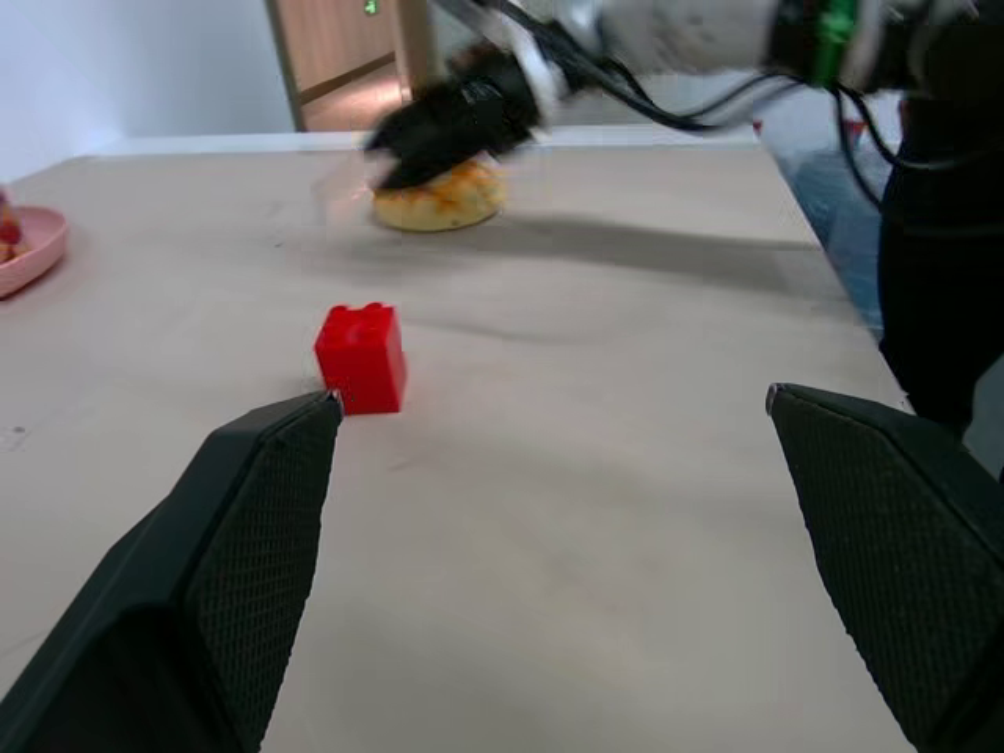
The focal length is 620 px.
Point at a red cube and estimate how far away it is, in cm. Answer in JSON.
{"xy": [361, 356], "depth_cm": 25.9}
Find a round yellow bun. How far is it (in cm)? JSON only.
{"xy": [461, 196], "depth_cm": 42.7}
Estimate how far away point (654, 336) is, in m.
0.319
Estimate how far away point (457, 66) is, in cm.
36.2
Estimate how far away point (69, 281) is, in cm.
43.6
